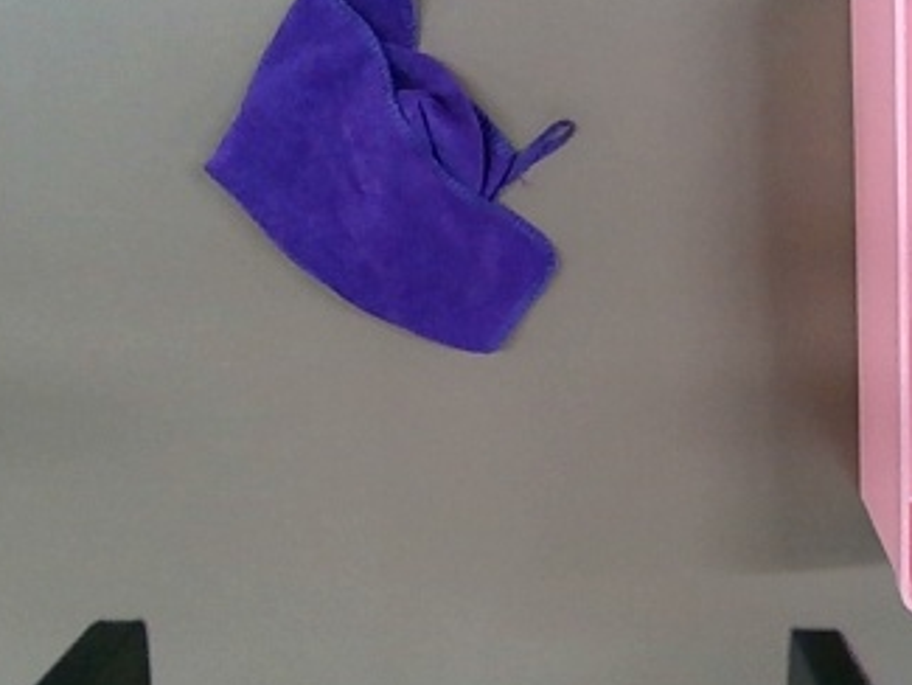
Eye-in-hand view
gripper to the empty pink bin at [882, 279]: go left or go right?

right

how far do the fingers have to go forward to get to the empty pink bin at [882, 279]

15.0in

